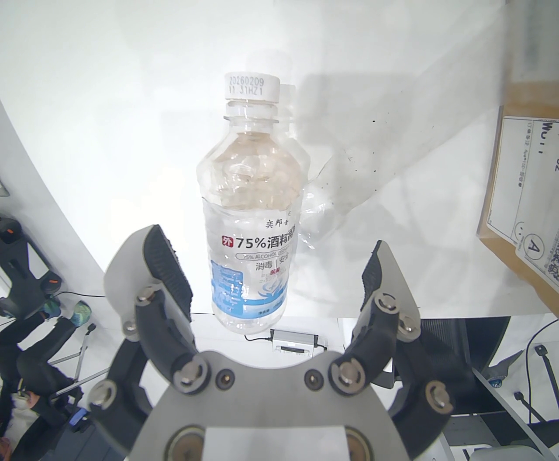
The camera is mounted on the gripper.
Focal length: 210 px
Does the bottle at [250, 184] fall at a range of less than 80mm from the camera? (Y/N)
N

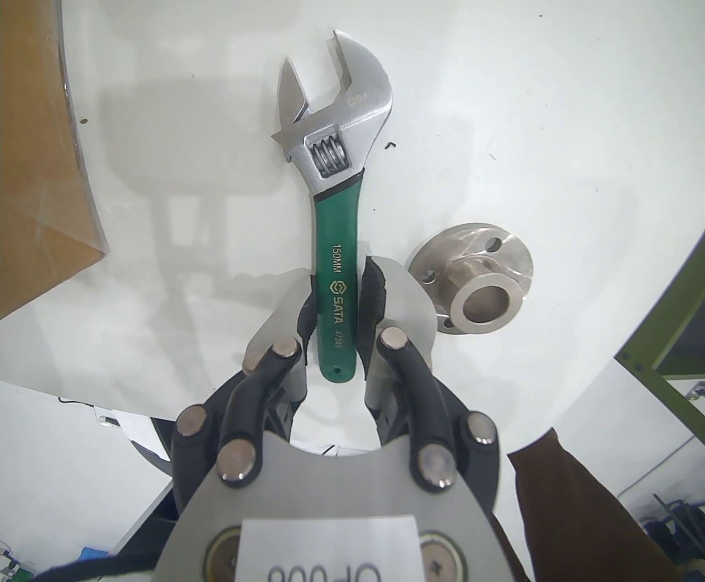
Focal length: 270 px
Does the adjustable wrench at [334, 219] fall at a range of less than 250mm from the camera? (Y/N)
Y

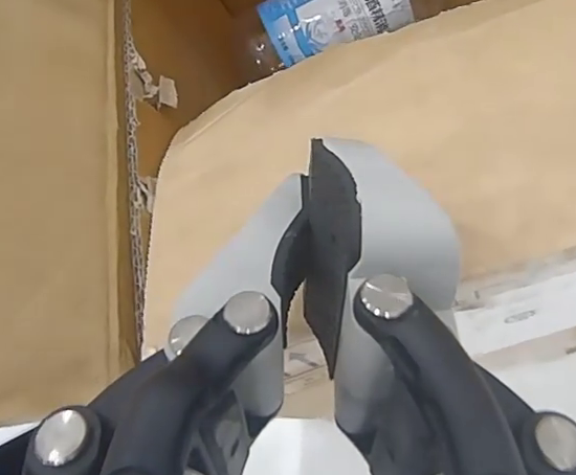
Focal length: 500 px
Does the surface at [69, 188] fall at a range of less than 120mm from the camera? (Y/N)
N

